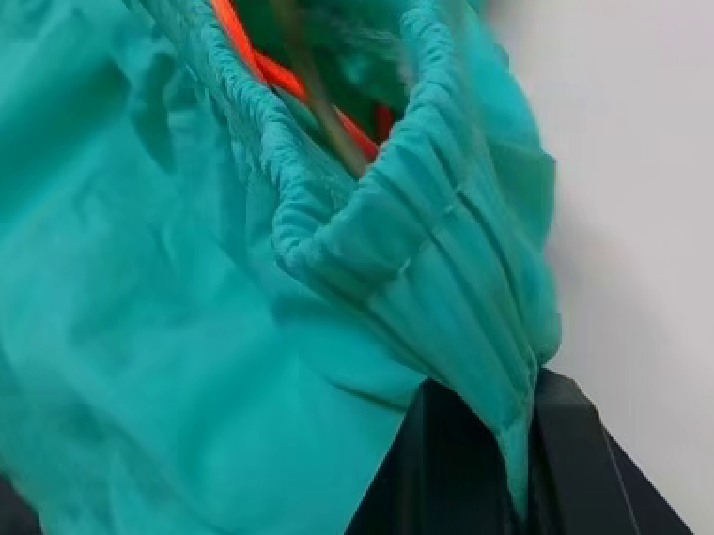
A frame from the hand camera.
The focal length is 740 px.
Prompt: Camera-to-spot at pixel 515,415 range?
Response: Approximately 0.069m.

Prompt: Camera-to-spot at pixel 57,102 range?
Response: Approximately 0.193m.

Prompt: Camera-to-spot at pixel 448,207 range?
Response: Approximately 0.067m.

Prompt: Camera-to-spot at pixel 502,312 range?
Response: Approximately 0.070m.

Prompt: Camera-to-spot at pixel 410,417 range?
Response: Approximately 0.070m.

